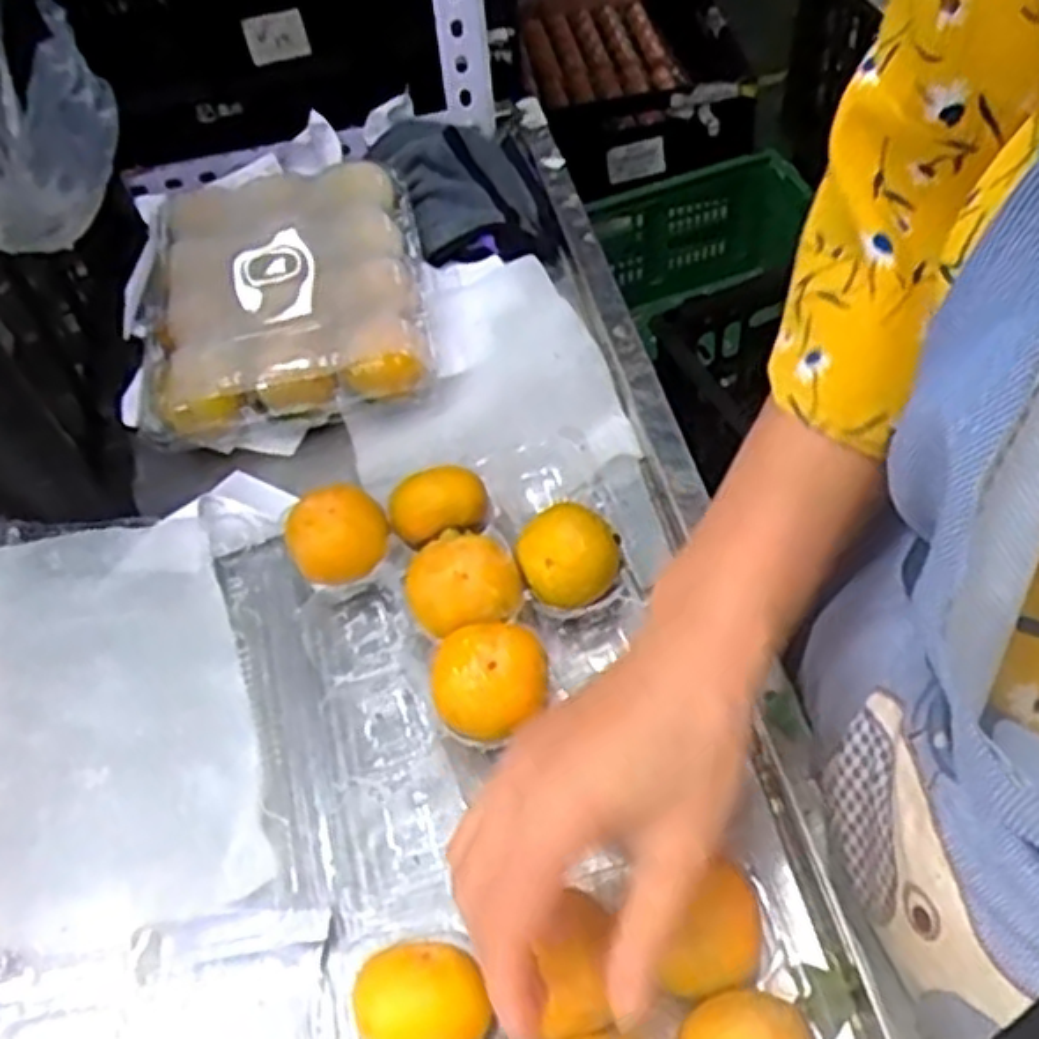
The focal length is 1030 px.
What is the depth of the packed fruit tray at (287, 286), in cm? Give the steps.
Edge pixels: (143, 305), (424, 305)
Actual size ≈ 17.5 cm
Size in the image = 424 - 143 = 281 px
Distance from the camera = focal length × actual size / size in the image = 1030 × 17.5 / 281 = 64.1 cm
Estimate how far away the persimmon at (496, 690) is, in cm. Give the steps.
Edge pixels: (488, 622), (488, 744)
Actual size ≈ 5.6 cm
Size in the image = 744 - 622 = 122 px
Distance from the camera = focal length × actual size / size in the image = 1030 × 5.6 / 122 = 47.3 cm
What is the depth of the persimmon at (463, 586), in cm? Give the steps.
Edge pixels: (405, 597), (516, 564)
Actual size ≈ 5.6 cm
Size in the image = √((516 - 405)² + (597 - 564)²) = 116 px
Distance from the camera = focal length × actual size / size in the image = 1030 × 5.6 / 116 = 49.7 cm
